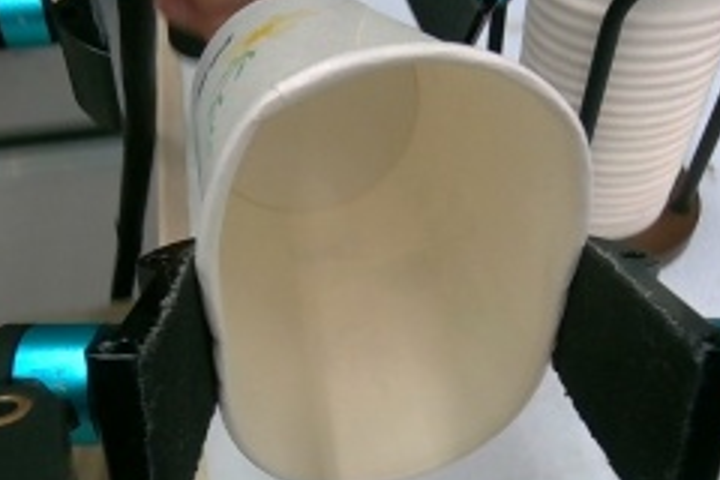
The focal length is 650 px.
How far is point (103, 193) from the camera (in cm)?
139.8
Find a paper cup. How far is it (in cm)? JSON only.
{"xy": [394, 163], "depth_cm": 14.0}
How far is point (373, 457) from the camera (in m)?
0.12
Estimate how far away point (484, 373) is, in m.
0.12
